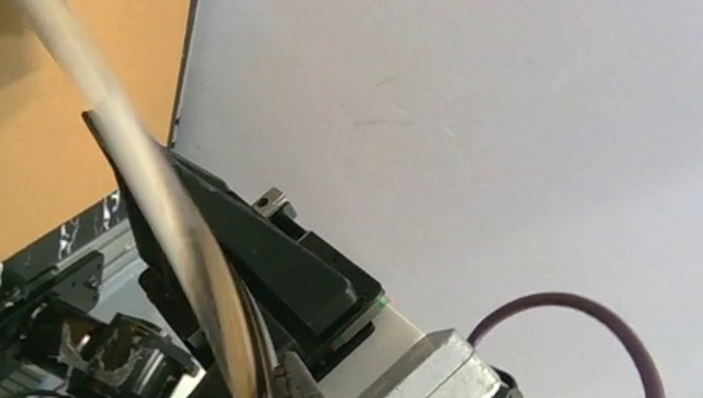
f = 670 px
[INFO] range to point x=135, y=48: 0.570 m
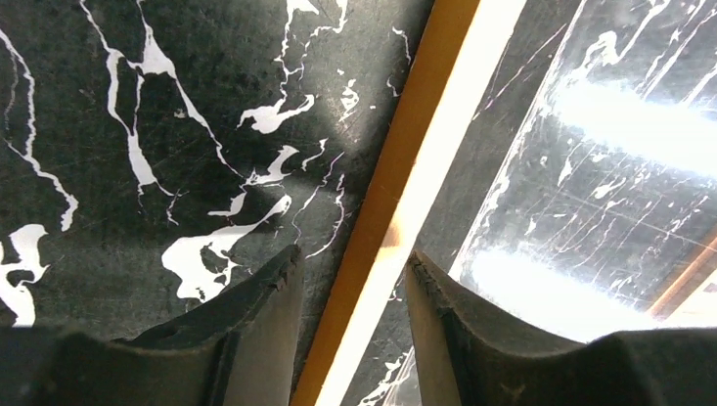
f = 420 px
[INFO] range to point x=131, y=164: 0.120 m
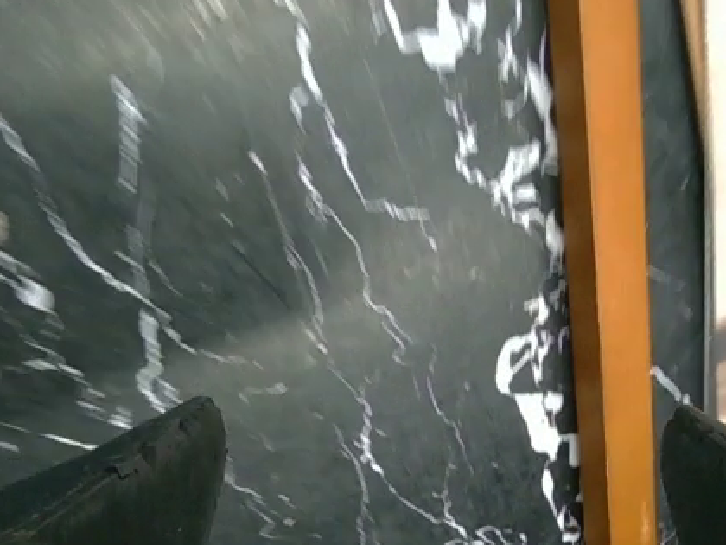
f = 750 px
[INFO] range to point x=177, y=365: 0.223 m
